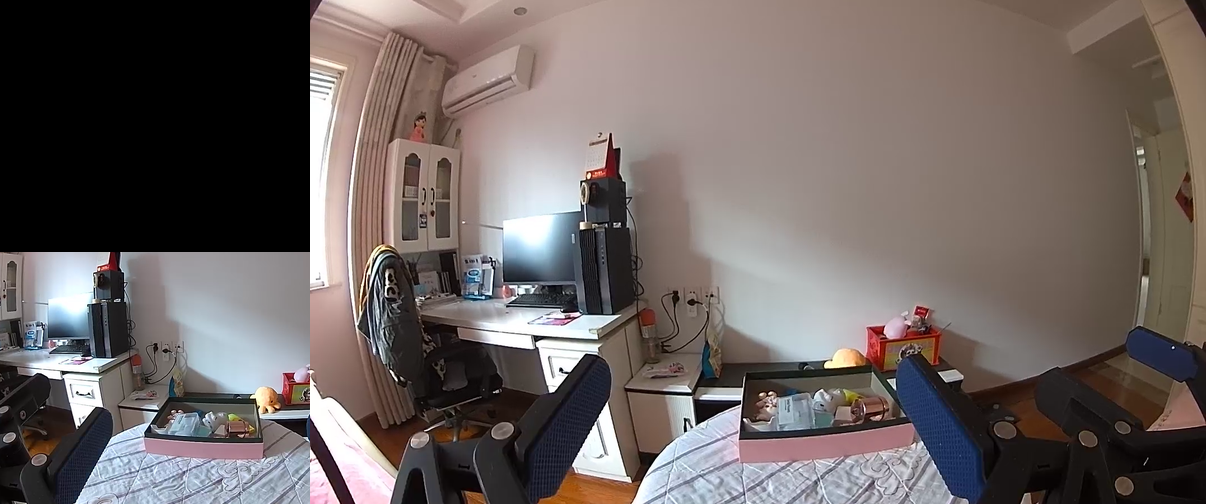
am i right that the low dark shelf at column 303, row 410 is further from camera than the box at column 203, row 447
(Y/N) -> Y
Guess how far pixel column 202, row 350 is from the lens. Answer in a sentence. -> In camera coordinates, pixel column 202, row 350 has a depth of 5.3 ft.
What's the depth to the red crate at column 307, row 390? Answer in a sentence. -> The distance from the camera to the red crate at column 307, row 390 is 4.1 ft.
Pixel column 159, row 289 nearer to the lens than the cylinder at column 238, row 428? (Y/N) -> N
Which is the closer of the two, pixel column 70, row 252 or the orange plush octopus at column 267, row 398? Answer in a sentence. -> Between pixel column 70, row 252 and the orange plush octopus at column 267, row 398, the one more in the foreground is the orange plush octopus at column 267, row 398.
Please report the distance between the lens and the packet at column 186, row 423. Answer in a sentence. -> Relative to the camera, the packet at column 186, row 423 sits at a depth of 1.9 ft.
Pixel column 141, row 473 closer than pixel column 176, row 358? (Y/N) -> Y
